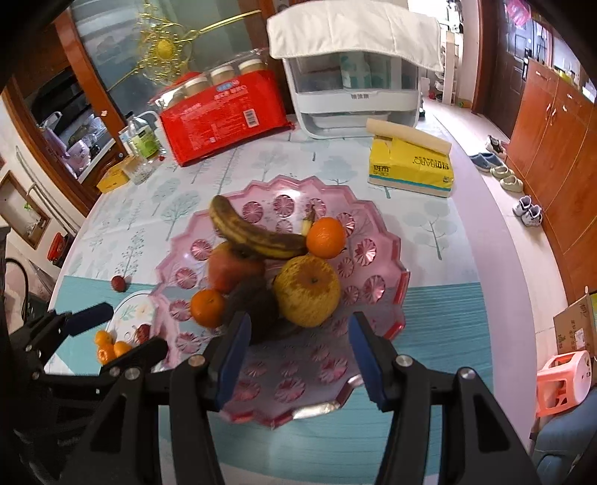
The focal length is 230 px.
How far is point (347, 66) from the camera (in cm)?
29.0
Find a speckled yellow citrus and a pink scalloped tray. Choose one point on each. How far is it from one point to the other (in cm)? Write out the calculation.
Speckled yellow citrus: pixel (308, 285), depth: about 20.4 cm
Pink scalloped tray: pixel (305, 372), depth: about 18.9 cm
Gap in the image plane: about 8.0 cm
Depth gap = 20.4 - 18.9 = 1.5 cm
Distance = sqrt(gap in the image plane^2 + depth gap^2) = sqrt(8.0^2 + 1.5^2) = 8.1 cm
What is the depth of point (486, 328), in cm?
19.2
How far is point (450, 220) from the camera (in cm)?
27.7
